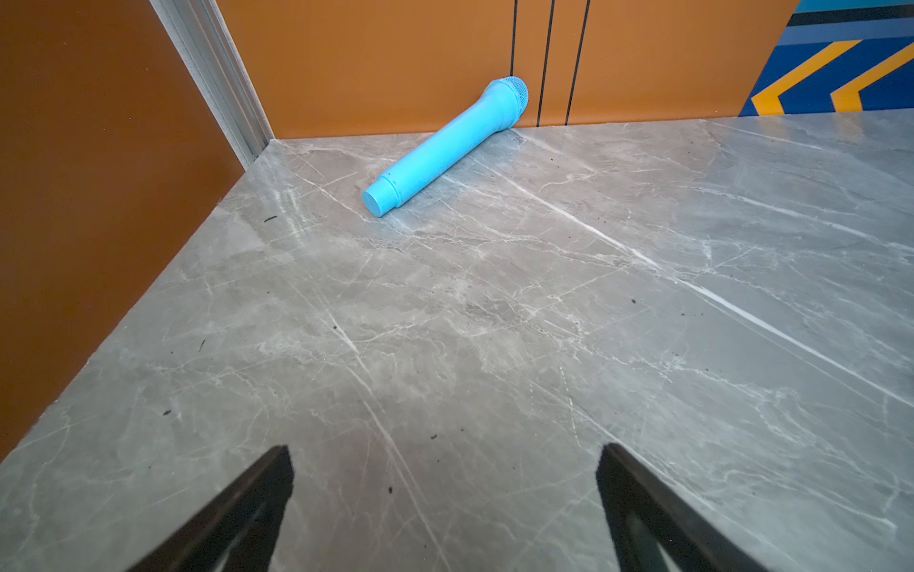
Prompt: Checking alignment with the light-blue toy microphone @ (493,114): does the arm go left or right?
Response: right

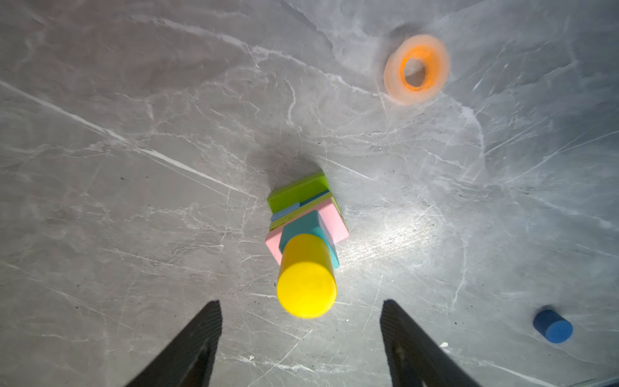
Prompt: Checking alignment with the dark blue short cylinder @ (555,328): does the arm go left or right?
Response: right

